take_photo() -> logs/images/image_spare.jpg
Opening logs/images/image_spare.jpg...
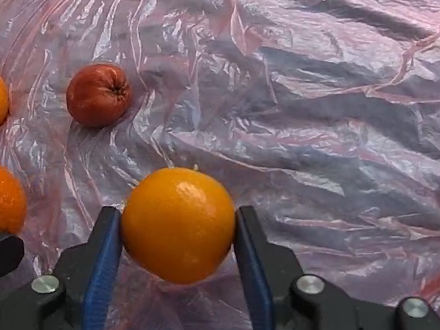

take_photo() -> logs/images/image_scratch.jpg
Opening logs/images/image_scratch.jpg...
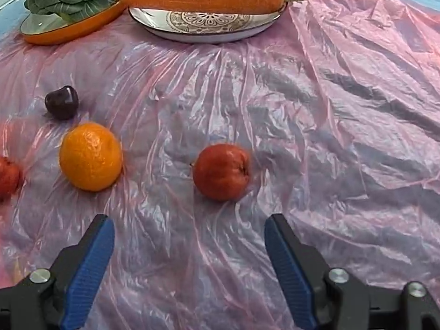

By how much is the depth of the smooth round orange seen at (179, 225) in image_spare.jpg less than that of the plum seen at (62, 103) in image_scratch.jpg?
11.8 centimeters
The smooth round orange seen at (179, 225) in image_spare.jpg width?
approximately 3.7 centimeters
